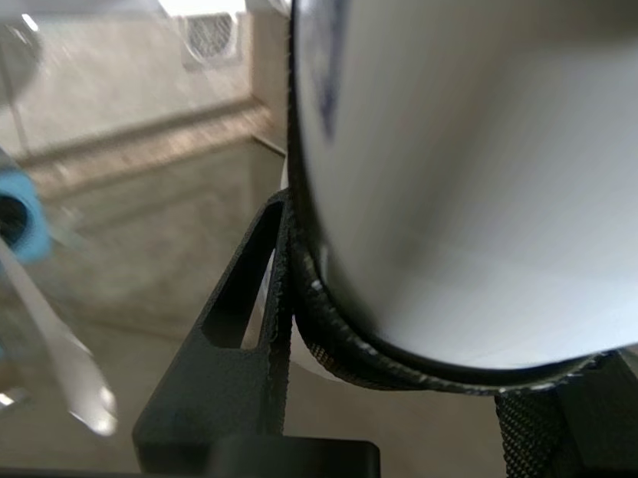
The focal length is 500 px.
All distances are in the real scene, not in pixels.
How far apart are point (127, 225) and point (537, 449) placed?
29.37 inches

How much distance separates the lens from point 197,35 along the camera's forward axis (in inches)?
29.86

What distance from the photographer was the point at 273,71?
0.808 m

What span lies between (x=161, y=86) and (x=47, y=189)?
229 millimetres

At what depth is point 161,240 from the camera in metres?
0.803

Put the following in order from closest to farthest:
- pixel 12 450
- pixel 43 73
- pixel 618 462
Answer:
pixel 618 462
pixel 12 450
pixel 43 73

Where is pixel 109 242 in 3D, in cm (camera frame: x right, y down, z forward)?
(-31.0, 0.5, 74.4)

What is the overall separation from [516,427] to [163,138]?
69.7cm

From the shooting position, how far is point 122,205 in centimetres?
72.8

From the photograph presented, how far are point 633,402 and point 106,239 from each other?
75.6 centimetres

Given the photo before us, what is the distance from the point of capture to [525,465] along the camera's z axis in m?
0.085

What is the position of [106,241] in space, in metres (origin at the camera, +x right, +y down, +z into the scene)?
(-0.312, 0.003, 0.741)

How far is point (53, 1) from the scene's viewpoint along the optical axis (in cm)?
23.7

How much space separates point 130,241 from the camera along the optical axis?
2.521 feet

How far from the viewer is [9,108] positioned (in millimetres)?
623

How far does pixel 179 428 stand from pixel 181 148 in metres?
0.706

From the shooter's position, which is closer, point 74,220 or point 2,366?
point 2,366

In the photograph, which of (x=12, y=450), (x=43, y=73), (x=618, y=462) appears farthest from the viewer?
(x=43, y=73)

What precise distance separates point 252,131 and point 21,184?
0.384m

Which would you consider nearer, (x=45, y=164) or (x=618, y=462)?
(x=618, y=462)

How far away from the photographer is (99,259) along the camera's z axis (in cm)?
74.3

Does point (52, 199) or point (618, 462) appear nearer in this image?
point (618, 462)

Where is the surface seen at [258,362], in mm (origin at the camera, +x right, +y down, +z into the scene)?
(-10, 20, 81)
